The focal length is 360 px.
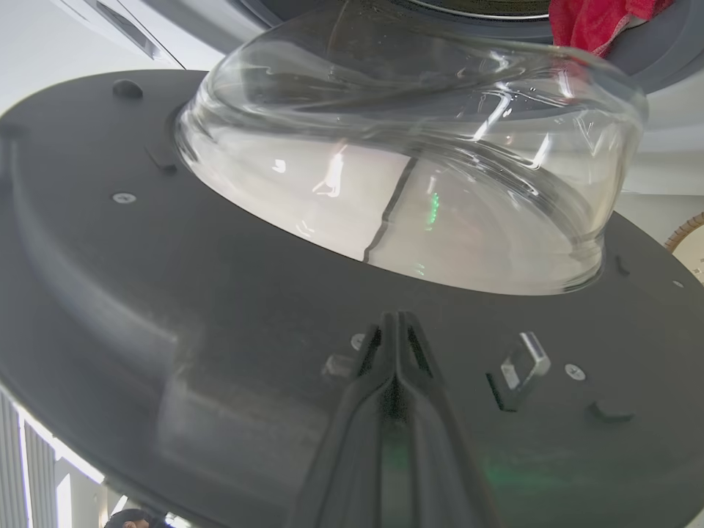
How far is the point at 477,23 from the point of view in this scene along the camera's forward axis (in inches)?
13.79

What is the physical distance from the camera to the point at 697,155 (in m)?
0.316

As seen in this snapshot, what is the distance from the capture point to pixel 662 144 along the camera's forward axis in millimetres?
318

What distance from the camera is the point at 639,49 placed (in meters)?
0.278
